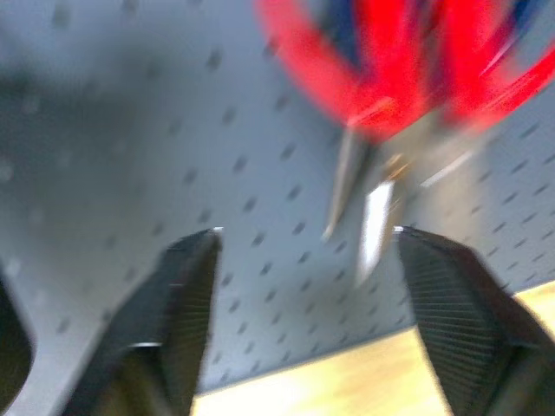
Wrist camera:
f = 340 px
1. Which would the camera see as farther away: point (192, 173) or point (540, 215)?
point (540, 215)
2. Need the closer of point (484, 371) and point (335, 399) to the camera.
point (484, 371)
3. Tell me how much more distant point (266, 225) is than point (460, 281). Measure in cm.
13.1cm
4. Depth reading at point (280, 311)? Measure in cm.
25.7cm
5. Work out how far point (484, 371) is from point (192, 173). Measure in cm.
14.6cm
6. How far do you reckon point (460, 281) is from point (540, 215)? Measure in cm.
25.4cm
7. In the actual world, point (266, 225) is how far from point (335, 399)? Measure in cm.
15.5cm
